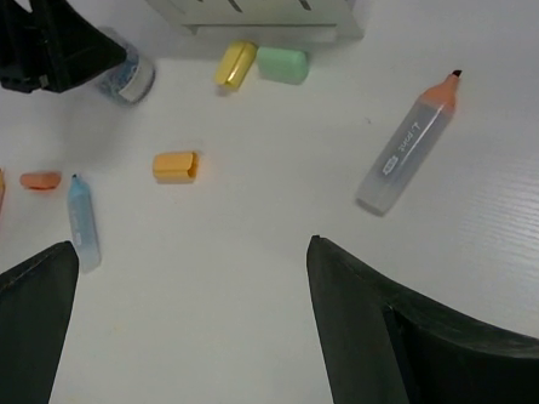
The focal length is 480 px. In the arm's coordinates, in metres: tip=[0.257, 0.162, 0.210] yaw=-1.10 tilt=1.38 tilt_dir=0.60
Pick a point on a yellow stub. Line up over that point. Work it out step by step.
Yellow stub: at (239, 56)
Spot straight below the gripper: (367, 336)
Error right in the picture ~ -0.063 m
Error up in the picture ~ 0.229 m
Picture right, in the arm's axes = (cos(yaw), sin(yaw)) = (cos(-1.10), sin(-1.10)) = (0.454, -0.891)
Picture up, in the arm's axes = (-sin(yaw), cos(yaw)) = (0.891, 0.454)
Move = error right * picture right + error up * picture up = -0.063 * (0.454, -0.891) + 0.229 * (0.891, 0.454) = (0.175, 0.160) m
Goal = tip + move = (0.257, 0.162) + (0.175, 0.160) = (0.432, 0.322) m
Length of the move = sqrt(0.175**2 + 0.160**2) = 0.237 m
Already lined up (within 0.02 m)? 0.237 >= 0.02, so no
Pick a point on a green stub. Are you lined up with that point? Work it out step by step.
Green stub: at (285, 66)
Spot straight below the gripper: (367, 336)
Error right in the picture ~ -0.024 m
Error up in the picture ~ 0.201 m
Picture right, in the arm's axes = (cos(yaw), sin(yaw)) = (cos(-1.10), sin(-1.10)) = (0.454, -0.891)
Picture up, in the arm's axes = (-sin(yaw), cos(yaw)) = (0.891, 0.454)
Move = error right * picture right + error up * picture up = -0.024 * (0.454, -0.891) + 0.201 * (0.891, 0.454) = (0.168, 0.113) m
Goal = tip + move = (0.257, 0.162) + (0.168, 0.113) = (0.425, 0.275) m
Length of the move = sqrt(0.168**2 + 0.113**2) = 0.202 m
Lined up (within 0.02 m)? 0.202 >= 0.02, so no
